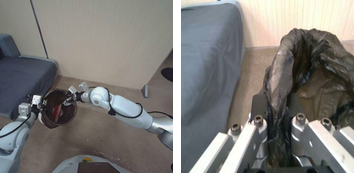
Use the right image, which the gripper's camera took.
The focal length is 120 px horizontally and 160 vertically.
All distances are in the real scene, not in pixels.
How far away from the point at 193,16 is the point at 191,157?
561 mm

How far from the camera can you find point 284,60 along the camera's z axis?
0.131 metres

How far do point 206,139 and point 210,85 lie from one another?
0.133 metres

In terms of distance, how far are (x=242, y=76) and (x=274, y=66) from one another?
0.663m

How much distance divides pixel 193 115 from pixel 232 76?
237mm

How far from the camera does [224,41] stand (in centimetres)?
50.8

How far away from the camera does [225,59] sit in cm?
49.8

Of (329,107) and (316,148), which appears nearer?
(316,148)

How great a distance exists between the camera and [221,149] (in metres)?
0.078

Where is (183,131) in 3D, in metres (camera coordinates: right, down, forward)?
(-0.231, 0.093, 0.310)

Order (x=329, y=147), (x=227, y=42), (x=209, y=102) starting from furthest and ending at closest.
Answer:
(x=227, y=42), (x=209, y=102), (x=329, y=147)

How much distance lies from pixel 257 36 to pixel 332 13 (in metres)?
0.481

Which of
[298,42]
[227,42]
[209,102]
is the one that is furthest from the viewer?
[227,42]

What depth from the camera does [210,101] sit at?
0.402 m

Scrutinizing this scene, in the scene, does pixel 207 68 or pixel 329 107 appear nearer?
pixel 329 107

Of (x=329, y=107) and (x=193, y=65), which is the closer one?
(x=329, y=107)

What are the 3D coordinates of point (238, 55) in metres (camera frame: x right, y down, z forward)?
(-0.160, -0.129, 0.651)

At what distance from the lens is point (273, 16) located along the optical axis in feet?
2.483

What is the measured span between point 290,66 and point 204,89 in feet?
1.119

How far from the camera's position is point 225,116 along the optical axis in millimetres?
472

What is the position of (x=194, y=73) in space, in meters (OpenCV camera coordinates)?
(-0.232, -0.031, 0.364)

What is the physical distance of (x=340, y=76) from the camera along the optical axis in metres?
0.180

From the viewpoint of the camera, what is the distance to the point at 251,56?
2.850ft
